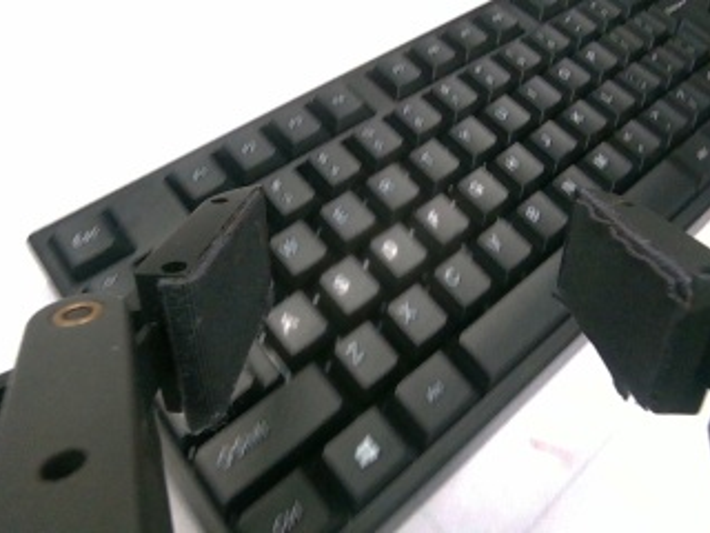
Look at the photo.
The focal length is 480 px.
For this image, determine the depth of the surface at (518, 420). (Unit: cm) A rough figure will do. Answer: around 14cm
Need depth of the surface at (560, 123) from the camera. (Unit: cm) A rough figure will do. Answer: around 18cm
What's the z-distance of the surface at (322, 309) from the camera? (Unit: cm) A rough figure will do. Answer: around 14cm
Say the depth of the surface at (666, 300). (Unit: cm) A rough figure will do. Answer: around 7cm
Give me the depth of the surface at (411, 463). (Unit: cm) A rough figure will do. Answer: around 12cm
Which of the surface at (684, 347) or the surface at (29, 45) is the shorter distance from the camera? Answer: the surface at (684, 347)
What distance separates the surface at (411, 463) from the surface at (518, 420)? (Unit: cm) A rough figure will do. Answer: around 4cm
